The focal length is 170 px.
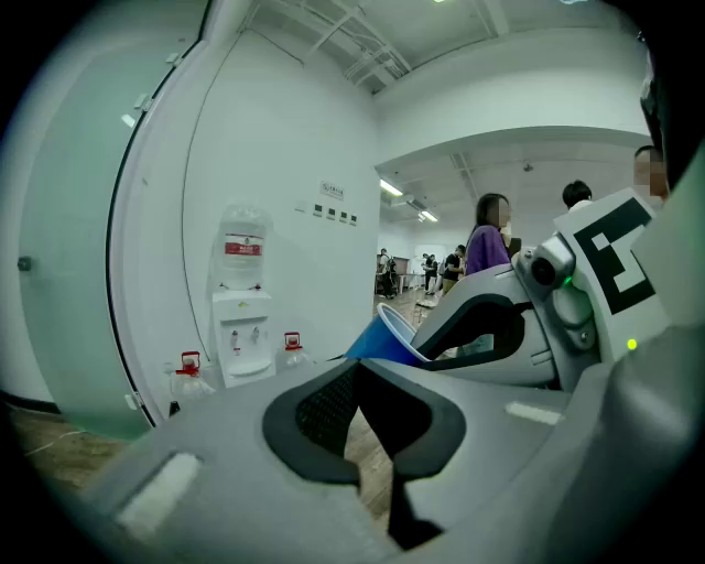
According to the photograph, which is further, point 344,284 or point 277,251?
point 344,284

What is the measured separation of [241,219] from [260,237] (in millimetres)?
133

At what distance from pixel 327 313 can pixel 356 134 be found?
71.80 inches

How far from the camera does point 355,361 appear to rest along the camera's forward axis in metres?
0.103

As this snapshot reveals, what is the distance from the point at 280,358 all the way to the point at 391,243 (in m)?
4.950

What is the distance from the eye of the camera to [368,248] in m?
1.731

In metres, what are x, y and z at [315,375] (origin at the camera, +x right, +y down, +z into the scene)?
(-0.020, 0.050, 0.080)

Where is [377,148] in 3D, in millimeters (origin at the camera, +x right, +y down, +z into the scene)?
(265, -1535, 1616)

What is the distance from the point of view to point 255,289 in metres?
0.847

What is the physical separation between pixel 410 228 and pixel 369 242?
464.5 cm

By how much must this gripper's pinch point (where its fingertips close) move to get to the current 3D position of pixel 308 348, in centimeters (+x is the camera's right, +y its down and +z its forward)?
(-39.3, 52.7, 122.1)

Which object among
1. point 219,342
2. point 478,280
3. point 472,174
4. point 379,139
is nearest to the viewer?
point 478,280

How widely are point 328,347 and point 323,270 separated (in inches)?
28.66

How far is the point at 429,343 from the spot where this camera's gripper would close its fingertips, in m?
0.051

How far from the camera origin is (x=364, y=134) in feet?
4.814

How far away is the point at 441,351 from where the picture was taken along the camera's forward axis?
0.383 ft

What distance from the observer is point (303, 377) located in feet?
0.248

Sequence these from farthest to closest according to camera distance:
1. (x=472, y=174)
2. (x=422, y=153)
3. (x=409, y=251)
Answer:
1. (x=409, y=251)
2. (x=472, y=174)
3. (x=422, y=153)

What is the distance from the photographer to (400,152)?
4.671ft

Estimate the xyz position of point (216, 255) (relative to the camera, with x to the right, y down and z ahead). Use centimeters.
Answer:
(-69.2, -12.9, 69.1)

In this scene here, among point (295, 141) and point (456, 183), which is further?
point (456, 183)

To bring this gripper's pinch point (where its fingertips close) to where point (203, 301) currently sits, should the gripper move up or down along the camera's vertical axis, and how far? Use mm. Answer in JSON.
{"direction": "down", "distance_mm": 66}

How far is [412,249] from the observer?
5.785 m

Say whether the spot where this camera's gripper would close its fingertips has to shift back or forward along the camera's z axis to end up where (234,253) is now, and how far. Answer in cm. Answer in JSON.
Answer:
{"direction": "forward", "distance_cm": 58.2}

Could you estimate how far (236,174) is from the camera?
0.796 metres

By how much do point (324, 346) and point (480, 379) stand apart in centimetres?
151.4
